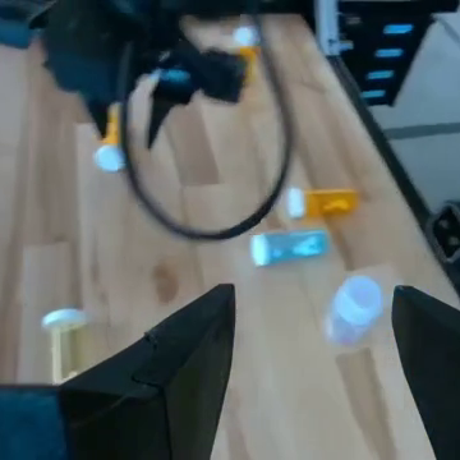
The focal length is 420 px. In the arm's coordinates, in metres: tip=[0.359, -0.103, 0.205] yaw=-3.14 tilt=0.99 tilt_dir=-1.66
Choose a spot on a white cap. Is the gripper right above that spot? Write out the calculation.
White cap: pixel (359, 299)
Spot straight below the gripper: (256, 448)
Gap right in the image ≈ 0.062 m
Gap up in the image ≈ 0.085 m
Image right, in the arm's axes = (cos(yaw), sin(yaw)) = (cos(-3.14), sin(-3.14)) = (-1.000, -0.002)
Image up, in the arm's axes = (-sin(yaw), cos(yaw)) = (0.002, -1.000)
Move = gap right * image right + gap up * image up = 0.062 * (-1.000, -0.002) + 0.085 * (0.002, -1.000) = (-0.062, -0.085) m
Target = tip + move = (0.359, -0.103) + (-0.062, -0.085) = (0.297, -0.188) m
Distance to move = sqrt((-0.062)^2 + (-0.085)^2) = 0.105 m
Lined up (within 0.02 m)? 0.105 >= 0.02, so no
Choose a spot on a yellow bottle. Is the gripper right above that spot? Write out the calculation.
Yellow bottle: pixel (311, 203)
Spot straight below the gripper: (256, 448)
Gap right in the image ≈ 0.041 m
Gap up in the image ≈ 0.209 m
Image right, in the arm's axes = (cos(yaw), sin(yaw)) = (cos(-3.14), sin(-3.14)) = (-1.000, -0.002)
Image up, in the arm's axes = (-sin(yaw), cos(yaw)) = (0.002, -1.000)
Move = gap right * image right + gap up * image up = 0.041 * (-1.000, -0.002) + 0.209 * (0.002, -1.000) = (-0.041, -0.209) m
Target = tip + move = (0.359, -0.103) + (-0.041, -0.209) = (0.318, -0.312) m
Distance to move = sqrt((-0.041)^2 + (-0.209)^2) = 0.213 m
Lined up (within 0.02 m)? 0.213 >= 0.02, so no
